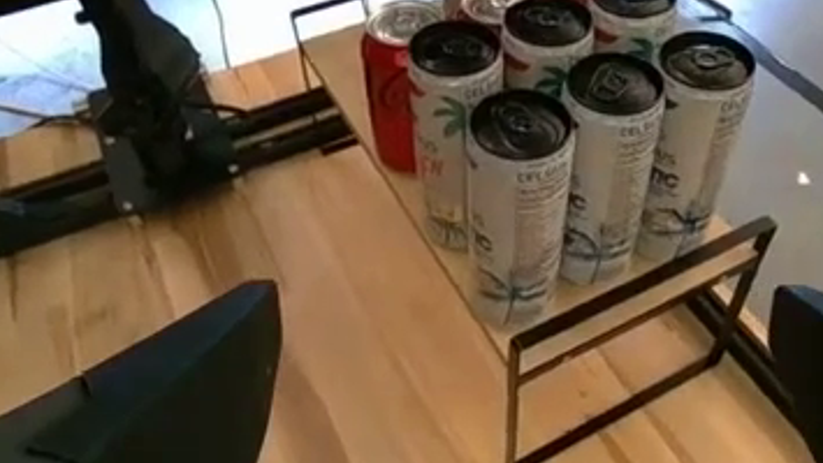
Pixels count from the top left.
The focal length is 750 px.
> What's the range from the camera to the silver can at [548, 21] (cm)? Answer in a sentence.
The camera is 46.2 centimeters from the silver can at [548, 21].
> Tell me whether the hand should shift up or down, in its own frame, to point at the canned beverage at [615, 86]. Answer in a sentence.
To aim directly at the canned beverage at [615, 86], the end effector must shift, in its own frame, down.
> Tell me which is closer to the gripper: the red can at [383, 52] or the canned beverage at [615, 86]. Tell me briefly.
the canned beverage
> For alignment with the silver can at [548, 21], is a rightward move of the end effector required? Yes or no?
Yes
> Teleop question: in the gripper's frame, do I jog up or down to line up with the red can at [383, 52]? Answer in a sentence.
In the gripper's own frame, the vertical direction toward the red can at [383, 52] is down.
